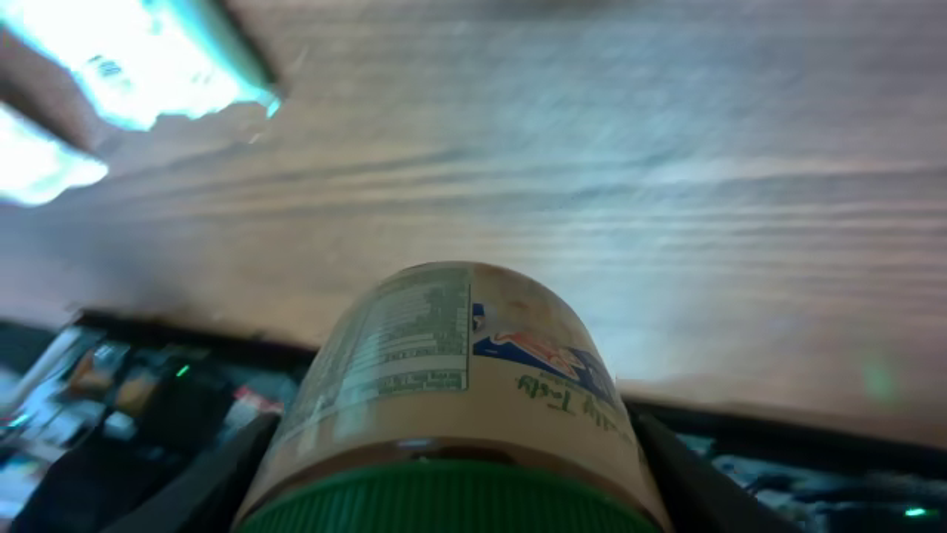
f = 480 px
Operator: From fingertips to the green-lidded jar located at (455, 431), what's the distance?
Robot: roughly 3.2 centimetres
